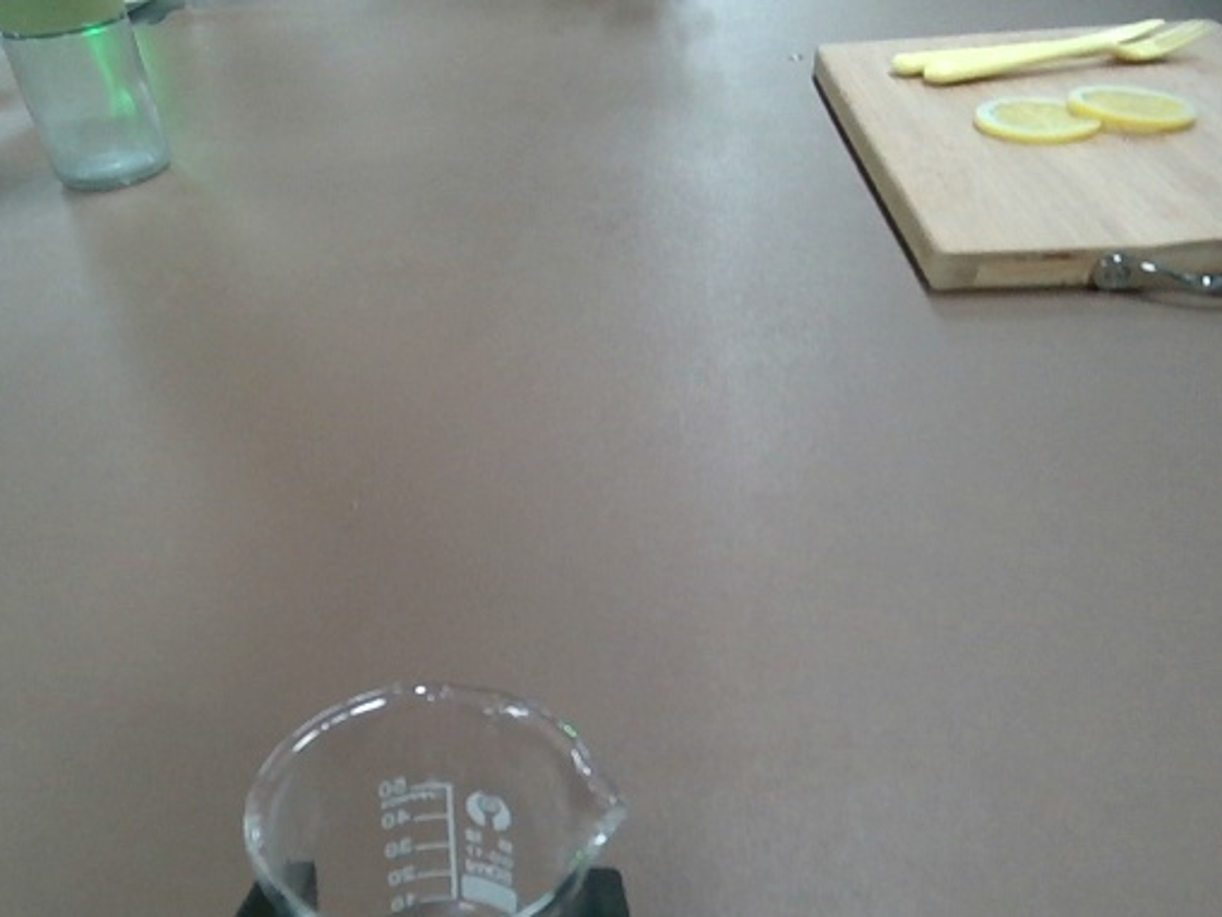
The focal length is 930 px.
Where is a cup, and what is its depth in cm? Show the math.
Position in the image: (73, 49)
Opposite edges: (27, 102), (142, 67)
Size in pixels = sqrt((142 - 27)**2 + (102 - 67)**2) = 120 px
Physical size ~ 6.8 cm
Distance = focal length * physical size / size in pixels = 930 * 6.8 / 120 = 52.7 cm
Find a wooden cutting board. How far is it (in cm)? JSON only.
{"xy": [990, 214], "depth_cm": 38.7}
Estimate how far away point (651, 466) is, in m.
0.302
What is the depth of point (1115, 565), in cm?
25.1
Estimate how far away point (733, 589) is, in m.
0.257
